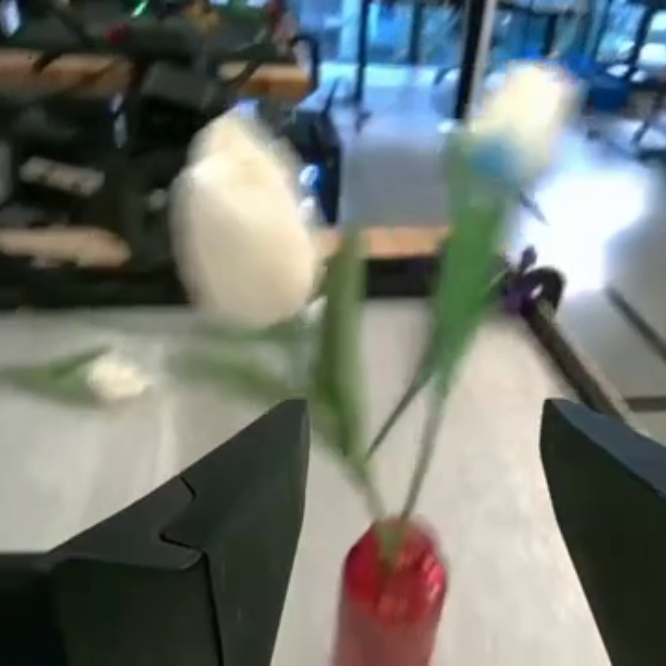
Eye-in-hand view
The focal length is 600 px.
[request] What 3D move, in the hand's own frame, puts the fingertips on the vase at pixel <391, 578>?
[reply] left 0.007 m / down 0.141 m / forward 0.112 m
